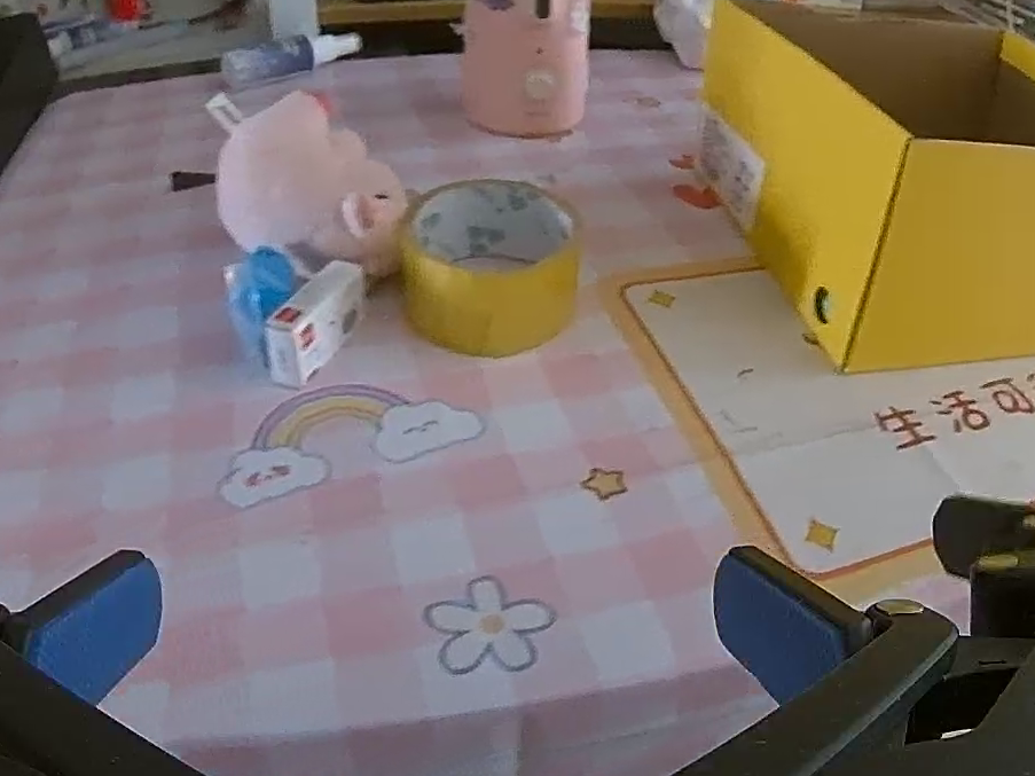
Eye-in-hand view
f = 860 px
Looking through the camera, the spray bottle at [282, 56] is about 644 millimetres away.
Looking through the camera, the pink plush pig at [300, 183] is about 388 millimetres away.
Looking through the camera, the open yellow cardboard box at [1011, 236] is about 321 millimetres away.
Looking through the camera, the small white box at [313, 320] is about 352 millimetres away.
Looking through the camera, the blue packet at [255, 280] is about 356 millimetres away.
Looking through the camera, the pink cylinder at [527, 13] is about 509 millimetres away.
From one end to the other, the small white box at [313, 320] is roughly 61 millimetres.
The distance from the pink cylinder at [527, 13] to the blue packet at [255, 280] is 272 millimetres.
